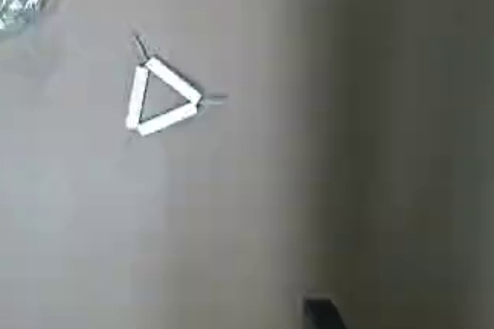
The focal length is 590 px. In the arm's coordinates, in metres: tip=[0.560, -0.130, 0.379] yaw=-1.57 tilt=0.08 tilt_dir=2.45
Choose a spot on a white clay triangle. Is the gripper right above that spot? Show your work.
White clay triangle: pixel (160, 99)
Going straight down, the gripper lands at: (183, 92)
Gap right in the image ≈ -0.020 m
Gap up in the image ≈ -0.007 m
Image right, in the arm's axes = (cos(yaw), sin(yaw)) = (cos(-1.57), sin(-1.57)) = (0.001, -1.000)
Image up, in the arm's axes = (-sin(yaw), cos(yaw)) = (1.000, 0.001)
Move = gap right × image right + gap up × image up = -0.020 × (0.001, -1.000) + (-0.007) × (1.000, 0.001) = (-0.007, 0.020) m
Target = tip + move = (0.560, -0.130) + (-0.007, 0.020) = (0.553, -0.110) m
Distance to move = √((-0.007)² + 0.020²) = 0.021 m
Lined up (within 0.02 m)? 0.021 ≥ 0.02, so no
